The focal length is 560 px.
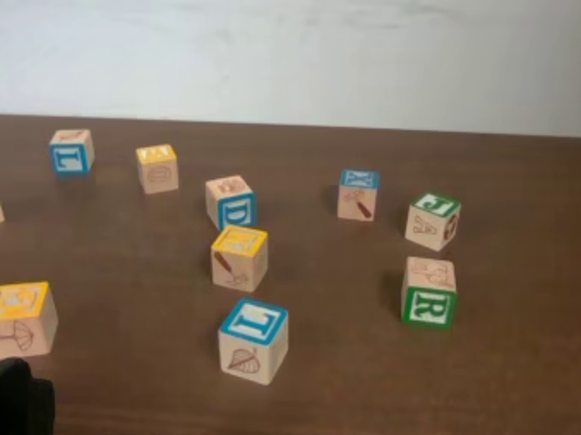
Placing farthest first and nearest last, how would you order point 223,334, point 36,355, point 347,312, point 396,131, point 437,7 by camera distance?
point 396,131 > point 437,7 > point 347,312 > point 36,355 > point 223,334

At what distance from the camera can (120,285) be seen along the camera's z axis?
1.266 ft

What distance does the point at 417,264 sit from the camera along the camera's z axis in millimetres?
357

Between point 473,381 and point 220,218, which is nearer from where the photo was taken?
point 473,381

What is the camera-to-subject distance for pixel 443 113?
606mm

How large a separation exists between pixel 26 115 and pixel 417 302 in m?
0.50

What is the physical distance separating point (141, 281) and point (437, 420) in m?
0.21

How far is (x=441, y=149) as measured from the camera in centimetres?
57.8

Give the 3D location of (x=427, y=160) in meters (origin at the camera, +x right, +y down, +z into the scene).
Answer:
(0.139, -0.058, 0.554)

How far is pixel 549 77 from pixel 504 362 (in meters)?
0.37

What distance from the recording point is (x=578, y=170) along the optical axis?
1.779 feet

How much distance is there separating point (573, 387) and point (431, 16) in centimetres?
38.3

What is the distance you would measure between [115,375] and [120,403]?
2.0 cm

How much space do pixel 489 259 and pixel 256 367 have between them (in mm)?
206

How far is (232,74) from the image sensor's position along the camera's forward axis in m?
0.59

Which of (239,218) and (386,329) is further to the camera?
(239,218)

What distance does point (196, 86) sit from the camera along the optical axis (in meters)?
0.60

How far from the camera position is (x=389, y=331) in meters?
0.35

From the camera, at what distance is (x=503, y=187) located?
51.2 cm

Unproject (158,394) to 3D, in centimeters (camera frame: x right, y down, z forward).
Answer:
(-7.1, 9.6, 30.8)

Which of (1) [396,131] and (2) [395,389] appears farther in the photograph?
(1) [396,131]

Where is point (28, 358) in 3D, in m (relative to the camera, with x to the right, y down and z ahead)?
(-0.150, 0.081, 0.328)

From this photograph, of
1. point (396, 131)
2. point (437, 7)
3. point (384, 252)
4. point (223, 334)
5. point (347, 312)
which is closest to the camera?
point (223, 334)
